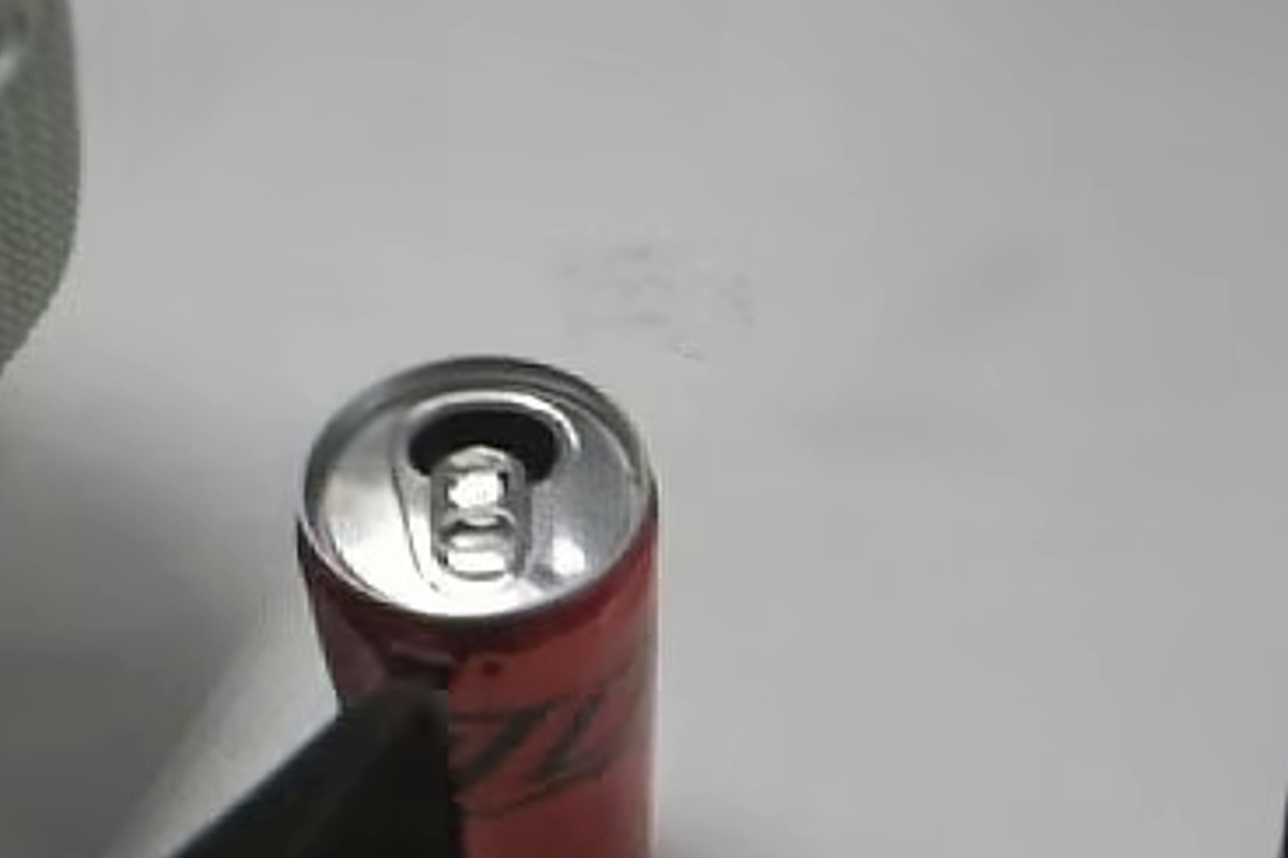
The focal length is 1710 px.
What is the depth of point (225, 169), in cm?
50.4
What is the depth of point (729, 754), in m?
0.38
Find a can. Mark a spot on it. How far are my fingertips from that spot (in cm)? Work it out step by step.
Where the fingertips would meet: pixel (887, 818), depth ≈ 12.1 cm
Can: pixel (481, 495), depth ≈ 25.6 cm
Ahead = object depth - fingertip depth = 25.6 - 12.1 = 13.5 cm
Right of the fingertips ≈ -6.2 cm
Down from the fingertips ≈ -2.0 cm
Straight-line distance = √(ahead² + right² + down²) = √(13.5² + (-6.2)² + (-2.0)²) = 15.0 cm
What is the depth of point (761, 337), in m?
0.48
